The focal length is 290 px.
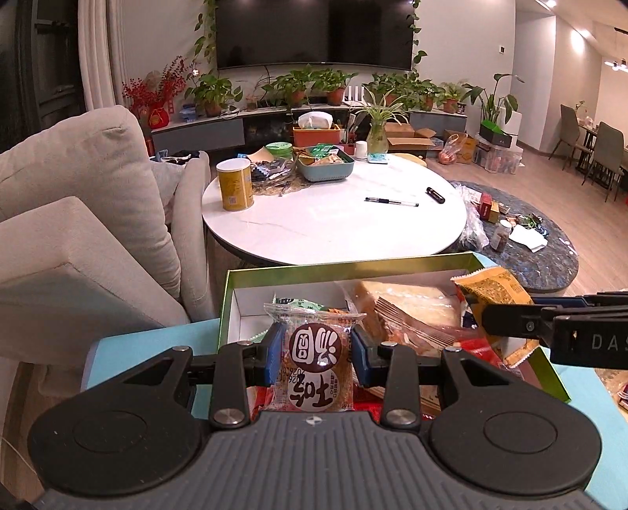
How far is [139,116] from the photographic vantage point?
5.543 ft

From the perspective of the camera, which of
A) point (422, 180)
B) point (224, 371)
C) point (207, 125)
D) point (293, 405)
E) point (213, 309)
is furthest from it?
point (207, 125)

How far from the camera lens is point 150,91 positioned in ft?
5.381

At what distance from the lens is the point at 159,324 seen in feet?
1.289

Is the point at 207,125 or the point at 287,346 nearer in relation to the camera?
the point at 287,346

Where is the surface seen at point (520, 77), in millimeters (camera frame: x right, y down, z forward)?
(2691, -2418, 2550)

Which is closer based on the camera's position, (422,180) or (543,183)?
(422,180)

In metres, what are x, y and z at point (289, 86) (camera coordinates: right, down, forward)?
(-0.184, -1.281, 1.867)

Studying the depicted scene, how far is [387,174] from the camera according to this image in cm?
91.8

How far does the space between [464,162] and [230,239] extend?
2427mm

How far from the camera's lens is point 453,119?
2258 millimetres

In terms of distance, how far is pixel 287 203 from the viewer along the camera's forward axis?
75.3 centimetres

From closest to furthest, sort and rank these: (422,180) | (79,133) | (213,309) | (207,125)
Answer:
(79,133) → (213,309) → (422,180) → (207,125)

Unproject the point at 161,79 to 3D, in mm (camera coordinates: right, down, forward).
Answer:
(-1115, -1342, 1631)

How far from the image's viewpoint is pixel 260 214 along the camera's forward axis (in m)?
0.709

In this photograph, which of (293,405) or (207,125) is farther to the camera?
(207,125)

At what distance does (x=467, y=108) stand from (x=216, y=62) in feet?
7.509

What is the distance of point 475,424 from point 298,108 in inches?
88.17

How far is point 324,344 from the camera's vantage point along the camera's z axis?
0.442 ft

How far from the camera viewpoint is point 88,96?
49.22 inches

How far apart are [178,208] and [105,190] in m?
0.334

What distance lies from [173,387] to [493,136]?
2.760 meters

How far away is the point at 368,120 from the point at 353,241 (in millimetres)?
641
